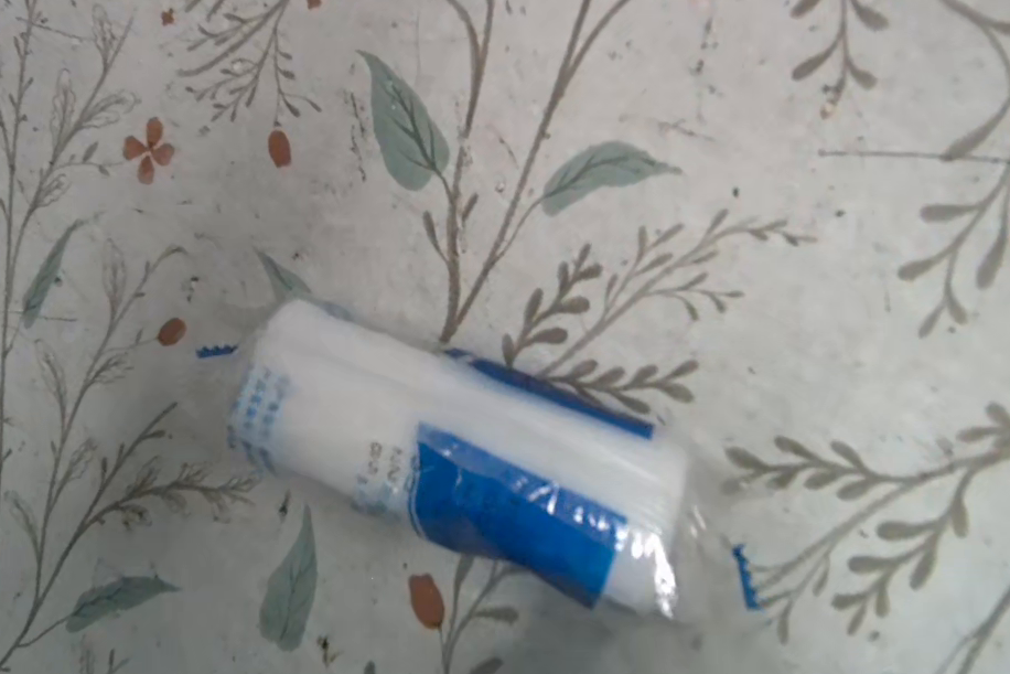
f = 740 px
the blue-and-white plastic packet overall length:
8.6 cm
